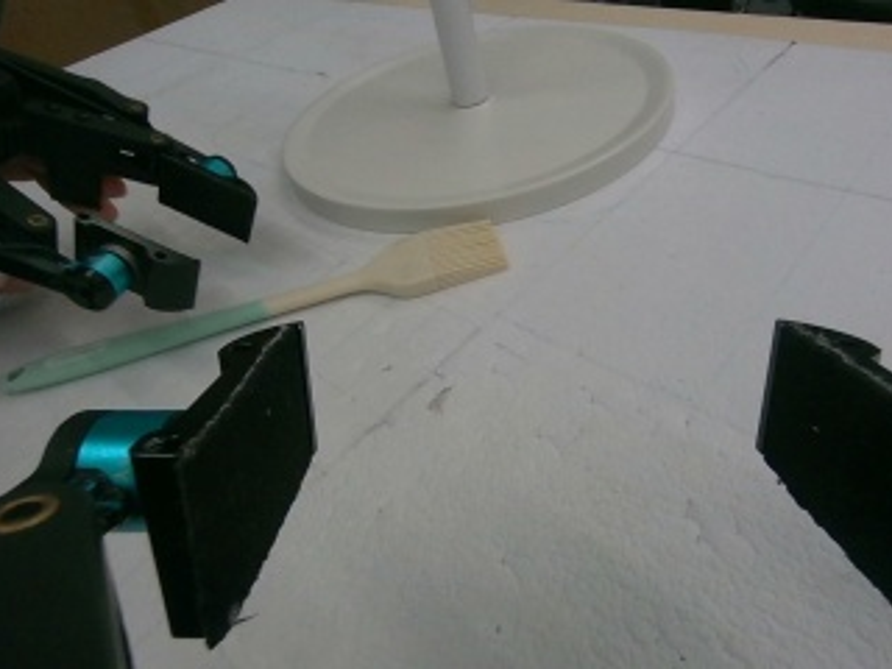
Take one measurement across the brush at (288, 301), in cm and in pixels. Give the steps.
Physical span ≈ 20.2 cm
Opposite edges: (0, 384), (501, 241)
Apparent span = √((501 − 0)² + (384 − 241)²) = 521 px
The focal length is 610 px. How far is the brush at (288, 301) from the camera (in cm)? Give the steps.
Distance from the camera = focal length × physical span / apparent span = 610 × 20.2 / 521 = 23.7 cm
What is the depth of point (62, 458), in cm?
7.1
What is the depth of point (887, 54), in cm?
30.3
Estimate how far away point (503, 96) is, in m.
0.319
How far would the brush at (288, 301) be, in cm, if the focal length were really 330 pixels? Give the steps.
Distance from the camera = focal length × physical span / apparent span = 330 × 20.2 / 521 = 12.8 cm
